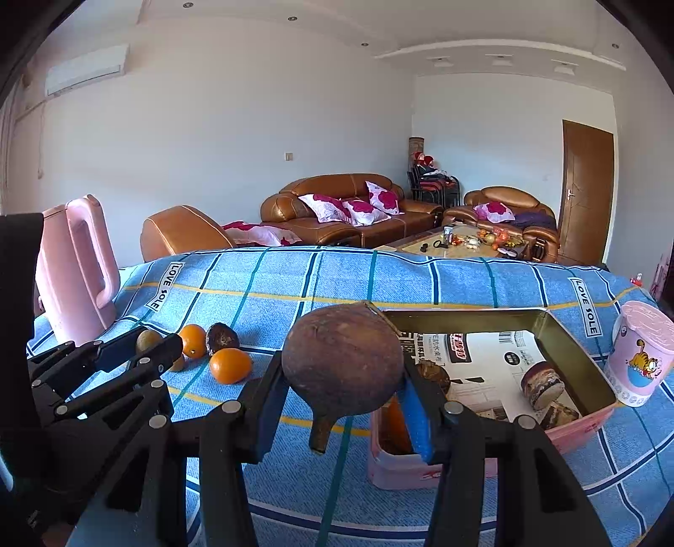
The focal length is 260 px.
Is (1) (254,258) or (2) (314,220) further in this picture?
(2) (314,220)

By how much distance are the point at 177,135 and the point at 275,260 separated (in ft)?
7.177

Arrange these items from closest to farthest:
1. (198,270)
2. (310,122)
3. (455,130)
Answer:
1. (198,270)
2. (310,122)
3. (455,130)

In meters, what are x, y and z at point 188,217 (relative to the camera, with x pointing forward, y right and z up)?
(1.039, -0.713, 0.343)

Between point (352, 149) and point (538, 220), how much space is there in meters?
2.537

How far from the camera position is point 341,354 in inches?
3.42

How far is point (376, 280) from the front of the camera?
12.12 inches

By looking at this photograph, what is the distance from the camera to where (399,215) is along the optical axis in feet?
9.095

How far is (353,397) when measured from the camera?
0.085m

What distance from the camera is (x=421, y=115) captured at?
11.592ft

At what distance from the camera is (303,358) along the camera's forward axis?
0.293 ft

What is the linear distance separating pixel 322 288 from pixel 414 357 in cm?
13.7

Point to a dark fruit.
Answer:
(432, 373)

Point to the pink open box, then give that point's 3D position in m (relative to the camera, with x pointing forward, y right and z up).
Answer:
[464, 314], at (0.238, 0.125, -0.024)

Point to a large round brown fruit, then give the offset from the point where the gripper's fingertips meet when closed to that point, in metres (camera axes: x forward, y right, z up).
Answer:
(341, 362), offset (-0.043, 0.000, 0.012)

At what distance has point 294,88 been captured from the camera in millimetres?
2154

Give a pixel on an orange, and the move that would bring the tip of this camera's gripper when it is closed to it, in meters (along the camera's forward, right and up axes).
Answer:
(396, 421), offset (0.015, 0.034, -0.046)

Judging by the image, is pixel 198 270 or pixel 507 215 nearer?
pixel 198 270

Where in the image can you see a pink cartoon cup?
(640, 354)

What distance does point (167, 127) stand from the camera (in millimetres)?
1482

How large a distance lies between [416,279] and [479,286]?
0.265 feet

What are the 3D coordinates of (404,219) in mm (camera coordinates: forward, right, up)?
(2676, 696, 763)
